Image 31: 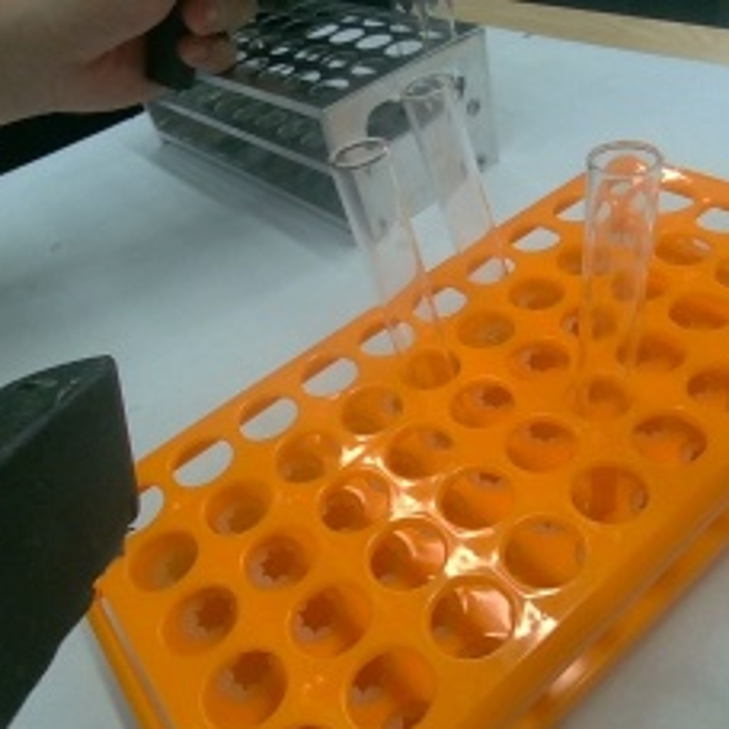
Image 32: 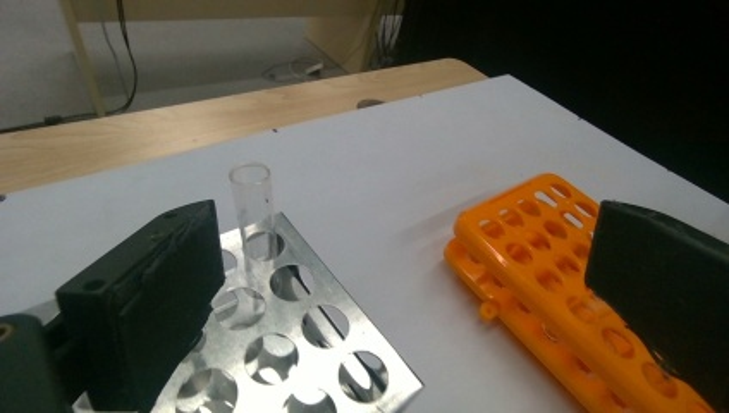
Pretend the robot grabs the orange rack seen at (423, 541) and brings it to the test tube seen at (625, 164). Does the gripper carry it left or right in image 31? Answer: Right.
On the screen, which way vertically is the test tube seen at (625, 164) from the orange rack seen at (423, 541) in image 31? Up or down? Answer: Up.
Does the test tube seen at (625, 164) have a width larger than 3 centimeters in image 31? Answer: No.
